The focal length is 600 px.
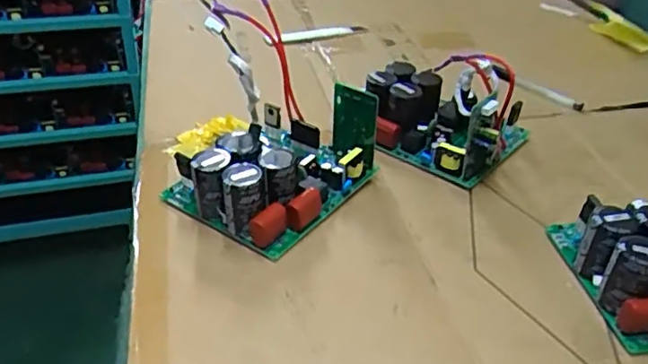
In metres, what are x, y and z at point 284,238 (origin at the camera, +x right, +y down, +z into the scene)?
(-0.028, 0.041, 0.436)

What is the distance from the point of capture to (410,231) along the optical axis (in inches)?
18.14

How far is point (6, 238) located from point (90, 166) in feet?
0.901

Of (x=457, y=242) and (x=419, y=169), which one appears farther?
(x=419, y=169)

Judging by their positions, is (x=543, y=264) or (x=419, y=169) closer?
(x=543, y=264)

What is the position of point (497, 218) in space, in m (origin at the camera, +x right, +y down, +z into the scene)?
(0.140, 0.029, 0.486)

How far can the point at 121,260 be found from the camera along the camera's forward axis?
4.629ft

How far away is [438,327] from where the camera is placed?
37.8cm

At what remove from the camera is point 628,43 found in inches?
32.16

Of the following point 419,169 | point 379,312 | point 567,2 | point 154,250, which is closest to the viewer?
point 379,312

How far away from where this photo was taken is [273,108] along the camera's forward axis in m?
0.531

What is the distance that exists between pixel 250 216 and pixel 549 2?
84.5cm

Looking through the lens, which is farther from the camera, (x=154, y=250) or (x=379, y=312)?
(x=154, y=250)

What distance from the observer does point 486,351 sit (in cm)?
36.7

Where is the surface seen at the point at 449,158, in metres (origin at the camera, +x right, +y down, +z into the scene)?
(0.108, -0.020, 0.520)

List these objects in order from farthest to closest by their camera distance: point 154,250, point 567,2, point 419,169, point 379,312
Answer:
point 567,2, point 419,169, point 154,250, point 379,312

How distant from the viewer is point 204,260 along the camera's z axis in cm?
42.8

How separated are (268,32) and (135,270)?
0.219 meters

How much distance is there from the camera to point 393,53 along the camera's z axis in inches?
29.48

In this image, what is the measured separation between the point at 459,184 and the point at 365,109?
11.0cm

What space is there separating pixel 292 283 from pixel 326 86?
317mm

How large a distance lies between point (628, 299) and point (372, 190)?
0.204m

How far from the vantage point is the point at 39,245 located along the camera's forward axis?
1.432 m
